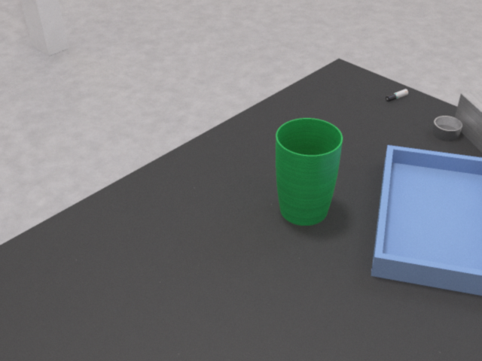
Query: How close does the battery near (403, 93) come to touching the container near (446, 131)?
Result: 9.8 centimetres.
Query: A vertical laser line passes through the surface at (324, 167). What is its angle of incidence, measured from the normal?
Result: 89°.
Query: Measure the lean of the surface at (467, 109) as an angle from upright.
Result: 0°.
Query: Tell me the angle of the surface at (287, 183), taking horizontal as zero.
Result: 87°.
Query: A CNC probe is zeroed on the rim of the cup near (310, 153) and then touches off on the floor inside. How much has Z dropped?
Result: 11.8 centimetres.
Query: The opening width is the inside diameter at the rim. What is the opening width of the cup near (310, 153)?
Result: 8.0 centimetres.
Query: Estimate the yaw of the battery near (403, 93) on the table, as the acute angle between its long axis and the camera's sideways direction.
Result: 32°.
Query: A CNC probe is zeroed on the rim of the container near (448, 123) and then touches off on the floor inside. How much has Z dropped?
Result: 1.6 centimetres.
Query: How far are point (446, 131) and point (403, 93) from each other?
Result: 14.0 centimetres.
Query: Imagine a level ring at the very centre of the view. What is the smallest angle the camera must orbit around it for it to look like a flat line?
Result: 39°.
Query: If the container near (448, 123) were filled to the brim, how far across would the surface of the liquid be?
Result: 3.9 centimetres.
